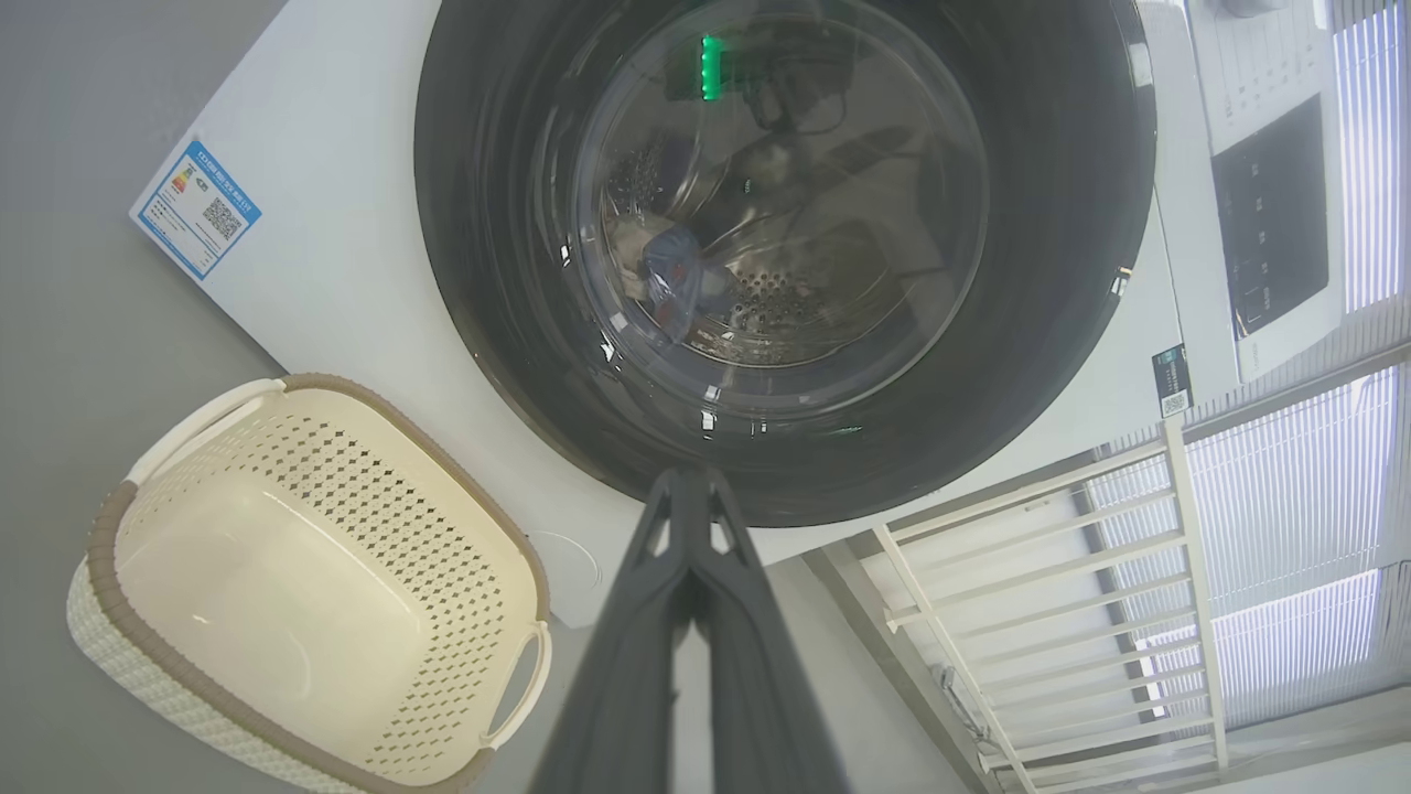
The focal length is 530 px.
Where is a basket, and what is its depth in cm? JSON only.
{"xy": [311, 593], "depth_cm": 43.8}
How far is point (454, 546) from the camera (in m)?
0.483
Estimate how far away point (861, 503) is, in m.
0.446
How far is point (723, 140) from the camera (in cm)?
38.6
